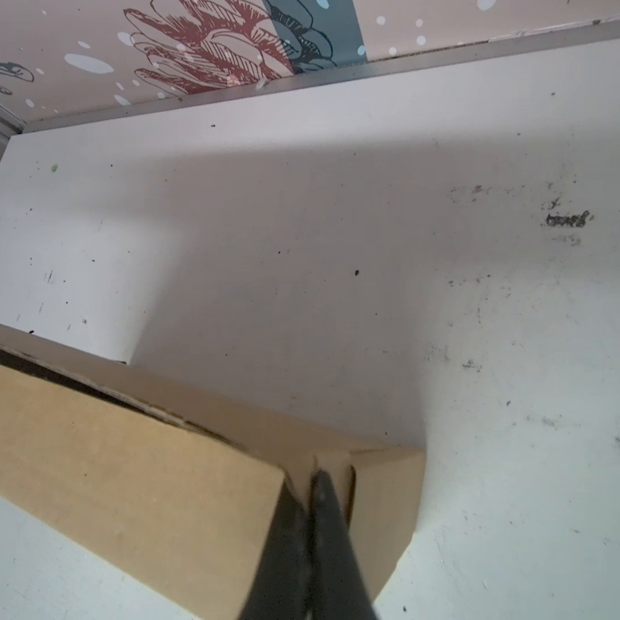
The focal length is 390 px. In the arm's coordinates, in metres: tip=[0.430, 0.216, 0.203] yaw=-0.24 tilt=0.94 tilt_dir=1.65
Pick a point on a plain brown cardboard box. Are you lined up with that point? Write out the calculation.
Plain brown cardboard box: at (154, 468)
Spot straight below the gripper: (413, 463)
Gap right in the image ≈ -0.068 m
Gap up in the image ≈ 0.003 m
Image right, in the arm's axes = (cos(yaw), sin(yaw)) = (cos(-0.24), sin(-0.24)) = (0.971, -0.238)
Image up, in the arm's axes = (-sin(yaw), cos(yaw)) = (0.238, 0.971)
Move = gap right × image right + gap up × image up = -0.068 × (0.971, -0.238) + 0.003 × (0.238, 0.971) = (-0.065, 0.019) m
Goal = tip + move = (0.430, 0.216) + (-0.065, 0.019) = (0.365, 0.235) m
Length of the move = √((-0.065)² + 0.019²) = 0.068 m
Lined up (within 0.02 m)? 0.068 ≥ 0.02, so no
